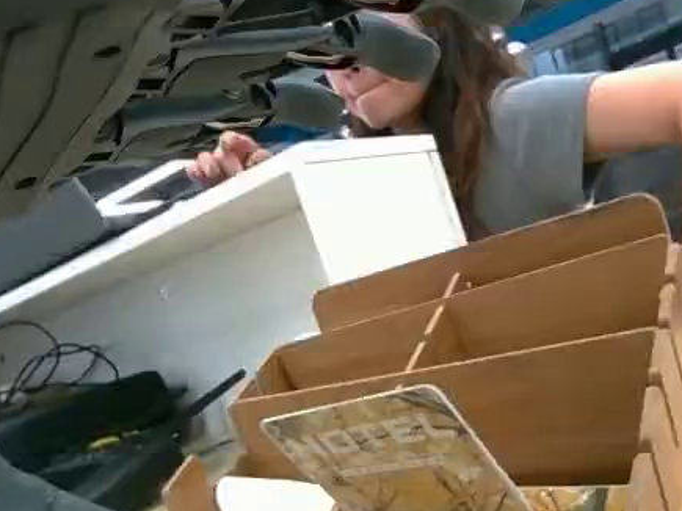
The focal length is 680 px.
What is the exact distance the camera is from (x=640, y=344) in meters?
0.192

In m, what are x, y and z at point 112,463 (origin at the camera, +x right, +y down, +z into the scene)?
(-0.153, 0.141, 0.468)

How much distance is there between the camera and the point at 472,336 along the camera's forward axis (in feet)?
0.862

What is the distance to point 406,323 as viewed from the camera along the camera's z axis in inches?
10.59

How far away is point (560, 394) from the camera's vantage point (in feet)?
0.680

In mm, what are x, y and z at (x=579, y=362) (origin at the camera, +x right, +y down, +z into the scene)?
(74, 33, 202)

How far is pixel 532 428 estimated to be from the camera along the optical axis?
214mm

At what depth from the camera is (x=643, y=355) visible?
0.630ft

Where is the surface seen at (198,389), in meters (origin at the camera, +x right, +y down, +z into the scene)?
(-0.119, 0.115, 0.588)

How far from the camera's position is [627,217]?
24.3cm

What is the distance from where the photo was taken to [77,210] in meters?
0.556

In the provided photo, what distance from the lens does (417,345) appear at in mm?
269
